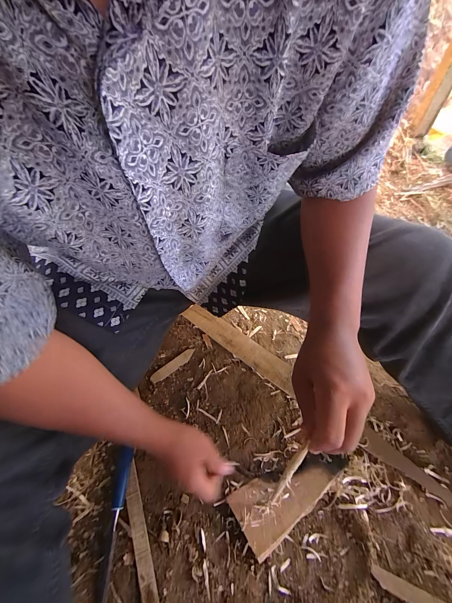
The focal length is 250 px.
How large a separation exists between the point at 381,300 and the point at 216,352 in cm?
33.7

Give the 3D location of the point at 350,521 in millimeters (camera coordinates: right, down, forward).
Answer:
(203, 360, 402)

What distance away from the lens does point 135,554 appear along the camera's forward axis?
36.5 cm

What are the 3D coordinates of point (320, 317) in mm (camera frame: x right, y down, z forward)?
(113, 19, 294)

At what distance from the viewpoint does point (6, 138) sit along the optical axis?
0.476 feet

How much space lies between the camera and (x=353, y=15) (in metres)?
0.163

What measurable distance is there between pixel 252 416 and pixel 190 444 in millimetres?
170

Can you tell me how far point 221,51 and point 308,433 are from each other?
320 mm

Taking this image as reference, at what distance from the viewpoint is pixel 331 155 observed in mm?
274

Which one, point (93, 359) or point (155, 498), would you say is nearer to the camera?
point (93, 359)

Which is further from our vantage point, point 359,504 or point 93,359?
point 359,504

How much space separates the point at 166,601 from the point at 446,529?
1.517 feet

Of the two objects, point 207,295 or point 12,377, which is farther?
point 207,295

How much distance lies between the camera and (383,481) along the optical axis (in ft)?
1.444

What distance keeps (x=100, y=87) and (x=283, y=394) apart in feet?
1.733

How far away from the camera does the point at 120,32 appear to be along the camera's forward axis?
4.70 inches

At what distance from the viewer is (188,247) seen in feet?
0.877

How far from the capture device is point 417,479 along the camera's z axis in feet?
1.477

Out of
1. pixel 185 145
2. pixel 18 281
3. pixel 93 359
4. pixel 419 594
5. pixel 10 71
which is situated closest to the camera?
pixel 10 71

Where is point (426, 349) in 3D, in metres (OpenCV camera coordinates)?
(0.304, 0.072, 0.373)

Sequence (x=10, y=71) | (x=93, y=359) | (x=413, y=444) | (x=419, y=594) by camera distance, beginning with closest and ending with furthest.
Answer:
(x=10, y=71) → (x=93, y=359) → (x=419, y=594) → (x=413, y=444)

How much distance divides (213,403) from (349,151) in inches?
18.16

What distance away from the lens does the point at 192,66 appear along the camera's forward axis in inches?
6.18
